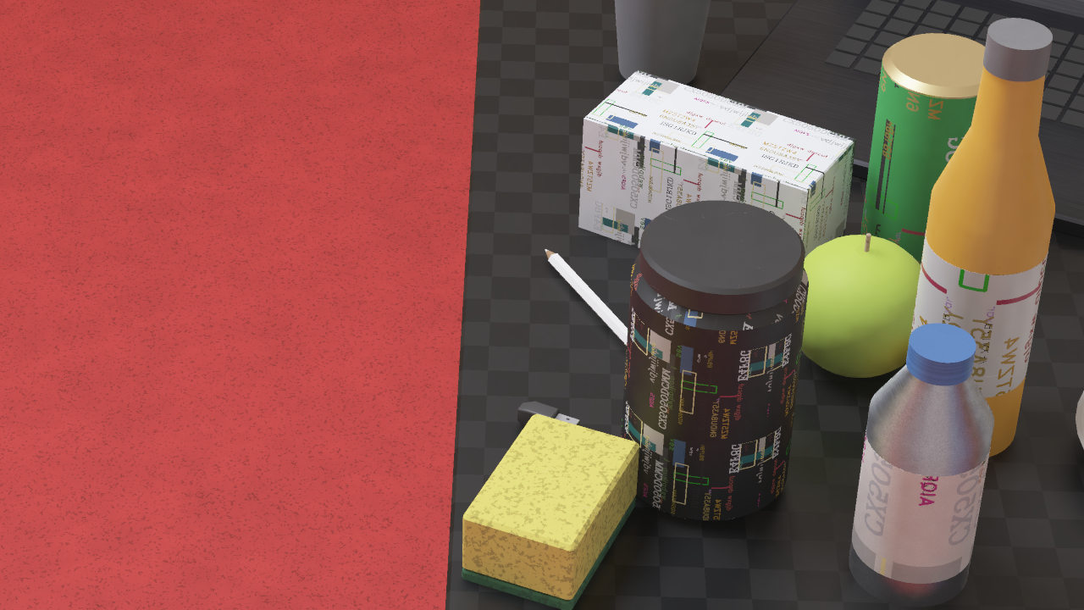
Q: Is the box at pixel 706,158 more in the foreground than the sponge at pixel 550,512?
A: No.
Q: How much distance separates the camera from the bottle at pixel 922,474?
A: 1.14 metres.
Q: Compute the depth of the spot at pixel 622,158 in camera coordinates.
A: 1.39 metres.
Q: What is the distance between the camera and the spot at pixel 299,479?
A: 2.61 metres.
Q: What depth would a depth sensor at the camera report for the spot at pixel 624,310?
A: 1.37 metres.
